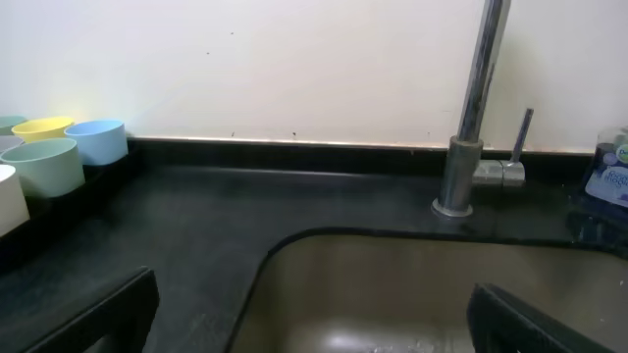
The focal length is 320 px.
The green cup near x=44, y=166 has a depth from the camera of 375 mm.
The distance from the spot at pixel x=206, y=237 to the green cup near x=44, y=166 is 210 mm.
Along the depth axis, the blue cup near x=96, y=139 lies beyond the bottle near x=610, y=171 by 61 mm.
The tall faucet near x=471, y=118 and the blue cup near x=96, y=139 are 488 mm apart.
